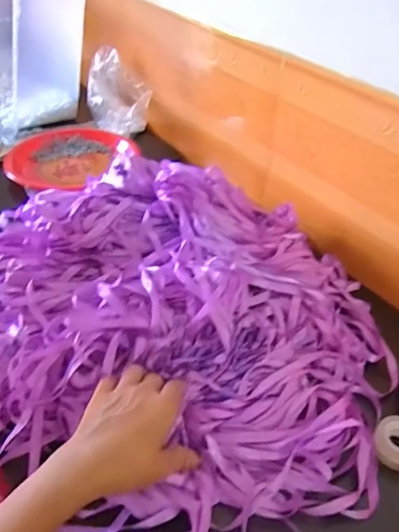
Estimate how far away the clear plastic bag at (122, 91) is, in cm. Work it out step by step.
Edge pixels: (115, 48), (115, 133)
True span: about 17.2 cm
Span in the image = 133 - 48 = 85 px
Focal length: about 500 px
Depth = focal length * true span / span in the image = 500 * 17.2 / 85 = 101.2 cm
